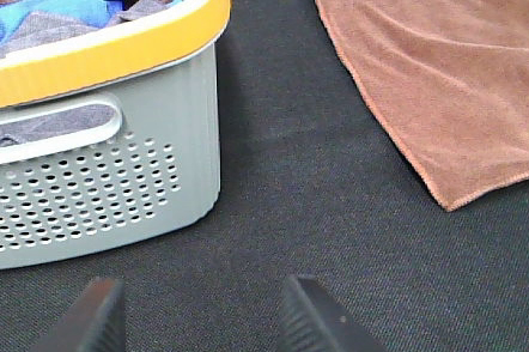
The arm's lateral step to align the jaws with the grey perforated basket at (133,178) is 3.6 cm left.
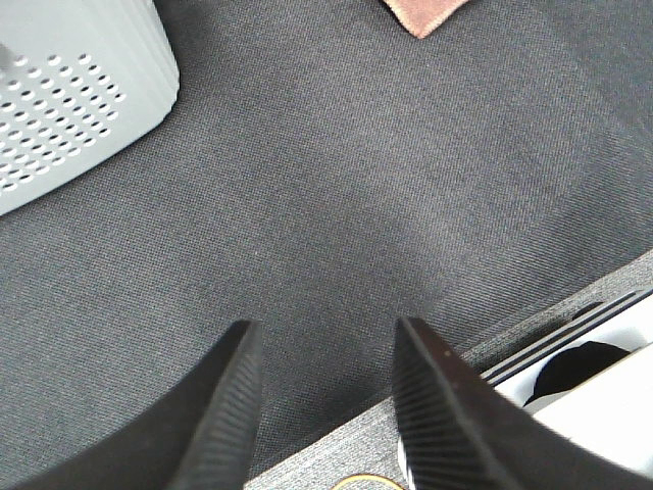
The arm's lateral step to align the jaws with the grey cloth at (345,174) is 1.6 cm right.
